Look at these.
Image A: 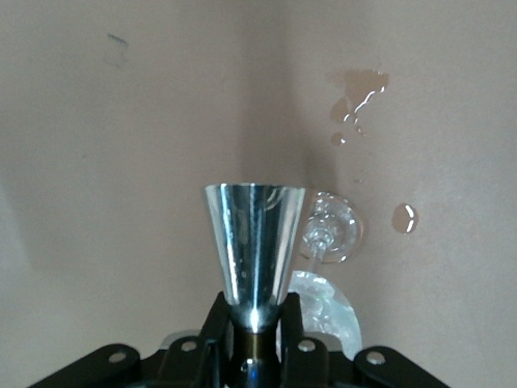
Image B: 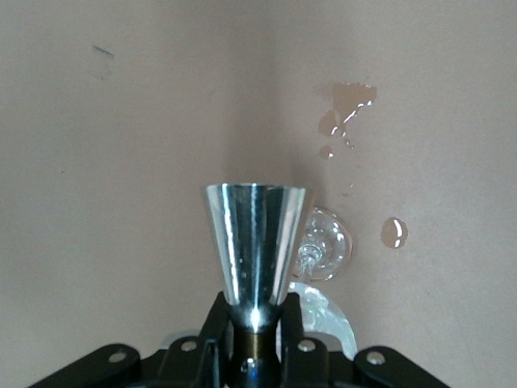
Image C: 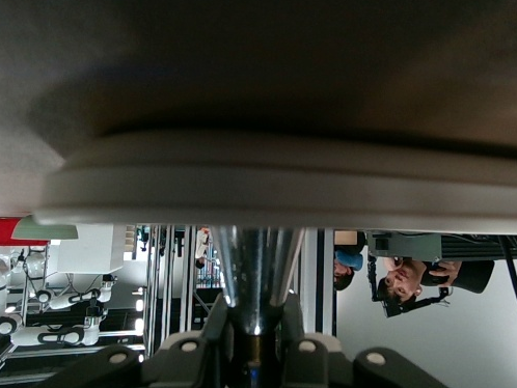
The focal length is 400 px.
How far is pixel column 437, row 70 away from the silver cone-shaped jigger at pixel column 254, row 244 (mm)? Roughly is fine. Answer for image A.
Roughly 225mm
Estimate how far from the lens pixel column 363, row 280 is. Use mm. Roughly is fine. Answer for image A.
Roughly 362mm
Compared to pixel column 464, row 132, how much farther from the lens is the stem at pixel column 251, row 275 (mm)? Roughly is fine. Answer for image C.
Roughly 46mm
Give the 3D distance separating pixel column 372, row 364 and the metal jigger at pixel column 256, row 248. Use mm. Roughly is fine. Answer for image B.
Roughly 48mm
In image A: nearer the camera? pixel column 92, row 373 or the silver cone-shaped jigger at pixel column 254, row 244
Pixel column 92, row 373
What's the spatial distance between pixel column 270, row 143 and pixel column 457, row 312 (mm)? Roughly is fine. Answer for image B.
Roughly 214mm
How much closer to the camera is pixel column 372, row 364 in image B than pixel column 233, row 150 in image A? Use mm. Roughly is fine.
241mm
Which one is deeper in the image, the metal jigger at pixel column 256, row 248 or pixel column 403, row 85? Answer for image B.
Pixel column 403, row 85
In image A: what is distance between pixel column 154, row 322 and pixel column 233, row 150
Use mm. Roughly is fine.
Roughly 227mm
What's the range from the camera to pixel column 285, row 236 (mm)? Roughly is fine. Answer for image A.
Roughly 131mm
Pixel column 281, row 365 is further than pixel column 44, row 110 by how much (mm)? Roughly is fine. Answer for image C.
Roughly 64mm
